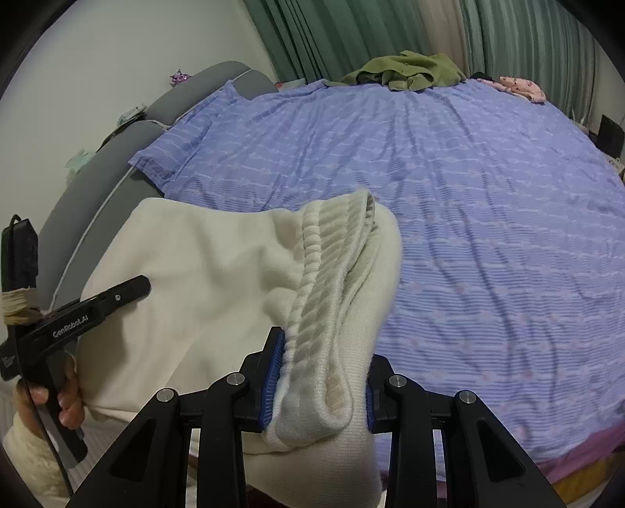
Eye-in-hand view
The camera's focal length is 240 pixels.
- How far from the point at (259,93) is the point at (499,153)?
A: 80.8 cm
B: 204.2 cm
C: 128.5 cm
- C
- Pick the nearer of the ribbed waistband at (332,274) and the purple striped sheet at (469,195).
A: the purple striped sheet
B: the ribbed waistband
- B
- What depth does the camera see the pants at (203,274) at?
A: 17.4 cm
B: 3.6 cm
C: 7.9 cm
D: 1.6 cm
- A
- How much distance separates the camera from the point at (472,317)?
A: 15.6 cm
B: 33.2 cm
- B
